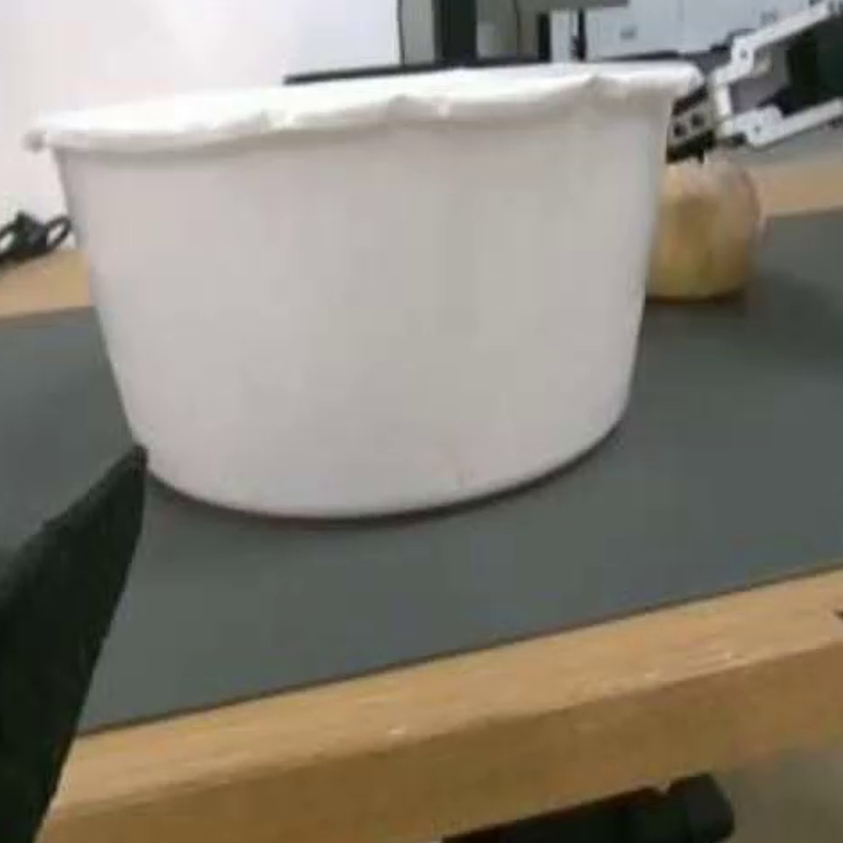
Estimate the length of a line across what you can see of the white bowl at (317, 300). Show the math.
Real size ≈ 17.9 cm
Edges: (101, 320), (646, 271)
Size in the image = √((646 − 101)² + (320 − 271)²) = 547 px
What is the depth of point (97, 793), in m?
0.193
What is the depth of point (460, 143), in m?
0.228
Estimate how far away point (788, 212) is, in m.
0.644
